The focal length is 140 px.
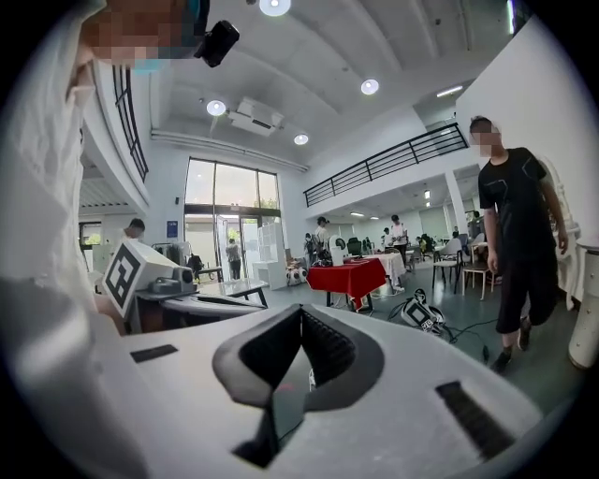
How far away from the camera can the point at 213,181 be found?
420.9cm

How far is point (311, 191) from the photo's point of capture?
6240 mm

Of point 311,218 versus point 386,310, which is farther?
point 311,218

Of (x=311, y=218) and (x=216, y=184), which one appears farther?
(x=311, y=218)

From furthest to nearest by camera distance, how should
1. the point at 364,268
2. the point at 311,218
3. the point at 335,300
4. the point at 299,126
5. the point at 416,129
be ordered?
the point at 311,218
the point at 299,126
the point at 416,129
the point at 335,300
the point at 364,268

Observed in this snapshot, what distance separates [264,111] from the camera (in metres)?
3.500

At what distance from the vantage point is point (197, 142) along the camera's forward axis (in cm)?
337.4

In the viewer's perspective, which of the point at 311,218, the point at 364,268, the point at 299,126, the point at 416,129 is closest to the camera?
the point at 364,268

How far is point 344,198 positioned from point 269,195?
9.897 feet

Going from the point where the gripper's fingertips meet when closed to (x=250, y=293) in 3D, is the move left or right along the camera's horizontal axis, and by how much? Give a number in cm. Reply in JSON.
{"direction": "left", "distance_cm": 45.6}

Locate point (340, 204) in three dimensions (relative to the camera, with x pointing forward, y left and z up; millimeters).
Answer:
(5081, -1429, 1185)

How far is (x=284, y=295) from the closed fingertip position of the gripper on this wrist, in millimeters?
3352

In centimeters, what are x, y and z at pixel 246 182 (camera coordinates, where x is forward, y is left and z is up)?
(503.8, 211.8, 205.3)

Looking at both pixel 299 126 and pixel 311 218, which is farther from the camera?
pixel 311 218

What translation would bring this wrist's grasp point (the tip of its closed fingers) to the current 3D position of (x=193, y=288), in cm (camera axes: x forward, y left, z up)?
(5.4, 14.3, -1.9)

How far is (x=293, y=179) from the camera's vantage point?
626.4 cm

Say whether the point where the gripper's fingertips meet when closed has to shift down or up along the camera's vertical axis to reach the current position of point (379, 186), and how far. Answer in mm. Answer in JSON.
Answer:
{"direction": "up", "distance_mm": 1618}

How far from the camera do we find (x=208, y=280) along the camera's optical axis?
3547 mm

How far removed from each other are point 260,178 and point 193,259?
13.100 ft

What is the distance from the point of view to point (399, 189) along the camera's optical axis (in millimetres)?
3723

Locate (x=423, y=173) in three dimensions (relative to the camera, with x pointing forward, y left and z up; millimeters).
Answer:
(2993, -3361, 1734)

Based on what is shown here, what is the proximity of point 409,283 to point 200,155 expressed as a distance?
692.1cm

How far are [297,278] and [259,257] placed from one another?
68.56 inches

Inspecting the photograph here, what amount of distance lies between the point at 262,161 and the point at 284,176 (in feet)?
3.728

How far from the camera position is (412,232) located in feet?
19.442

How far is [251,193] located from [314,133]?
365.3 centimetres

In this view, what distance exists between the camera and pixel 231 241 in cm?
440.5
